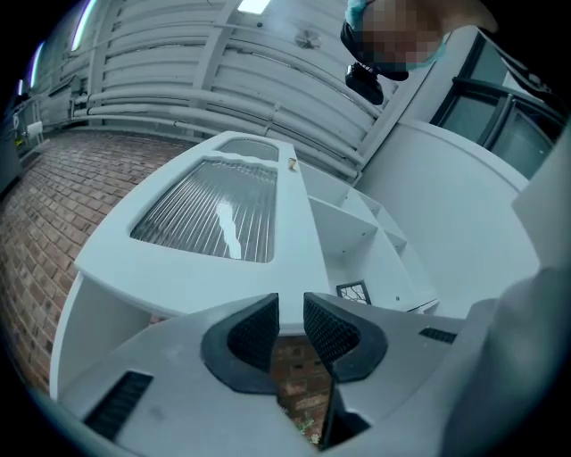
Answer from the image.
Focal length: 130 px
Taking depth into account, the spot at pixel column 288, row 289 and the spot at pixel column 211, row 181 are 0.20 meters apart.
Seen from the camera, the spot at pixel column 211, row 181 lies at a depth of 0.20 meters.
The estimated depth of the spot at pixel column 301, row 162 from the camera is 0.59 meters.
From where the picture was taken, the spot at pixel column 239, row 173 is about 0.24 meters away.
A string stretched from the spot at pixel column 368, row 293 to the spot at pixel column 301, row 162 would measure 0.62 meters.
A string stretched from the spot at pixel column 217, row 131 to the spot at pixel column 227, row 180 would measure 1.13 meters.
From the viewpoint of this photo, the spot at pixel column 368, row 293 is 0.43 meters away.
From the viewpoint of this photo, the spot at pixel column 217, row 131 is 0.92 meters away.
